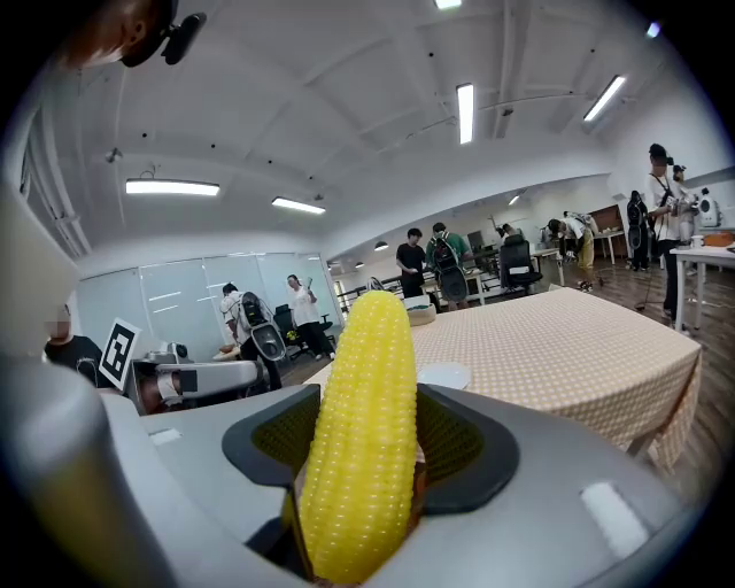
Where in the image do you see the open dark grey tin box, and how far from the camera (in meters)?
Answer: Not in frame
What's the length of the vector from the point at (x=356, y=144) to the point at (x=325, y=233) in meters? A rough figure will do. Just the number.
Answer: 2.7
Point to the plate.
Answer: (x=443, y=374)
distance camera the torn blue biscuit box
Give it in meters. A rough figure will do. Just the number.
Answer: Not in the image
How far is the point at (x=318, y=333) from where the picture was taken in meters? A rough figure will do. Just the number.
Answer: 3.2
